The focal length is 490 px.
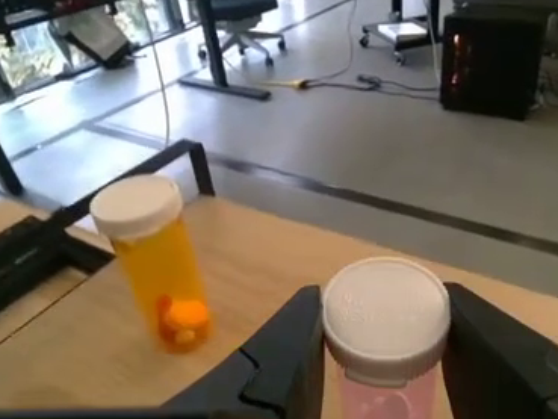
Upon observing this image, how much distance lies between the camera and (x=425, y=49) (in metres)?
3.388

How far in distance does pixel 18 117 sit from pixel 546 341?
3.630m

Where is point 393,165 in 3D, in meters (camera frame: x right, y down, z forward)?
(0.528, -0.200, 2.197)

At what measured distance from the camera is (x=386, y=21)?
3.636 m

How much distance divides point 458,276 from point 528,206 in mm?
1853

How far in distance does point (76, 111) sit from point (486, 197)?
253.3cm

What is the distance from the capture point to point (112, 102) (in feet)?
10.769

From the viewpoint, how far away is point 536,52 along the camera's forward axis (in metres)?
2.214

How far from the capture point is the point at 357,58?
3.428m

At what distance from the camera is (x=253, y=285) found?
204mm

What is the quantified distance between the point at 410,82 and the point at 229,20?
1.257 meters

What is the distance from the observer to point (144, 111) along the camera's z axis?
10.169ft

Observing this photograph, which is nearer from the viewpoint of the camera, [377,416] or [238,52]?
[377,416]

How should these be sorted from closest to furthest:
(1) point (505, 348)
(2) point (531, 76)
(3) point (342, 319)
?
(1) point (505, 348)
(3) point (342, 319)
(2) point (531, 76)

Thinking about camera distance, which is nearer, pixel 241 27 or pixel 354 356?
pixel 354 356

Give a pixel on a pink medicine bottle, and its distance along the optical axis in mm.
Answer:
(384, 365), 85 mm

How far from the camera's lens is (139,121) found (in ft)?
9.760

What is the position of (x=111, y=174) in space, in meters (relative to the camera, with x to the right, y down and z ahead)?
(-0.793, -0.165, 2.463)

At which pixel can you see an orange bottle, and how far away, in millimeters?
[158, 270], 165 millimeters
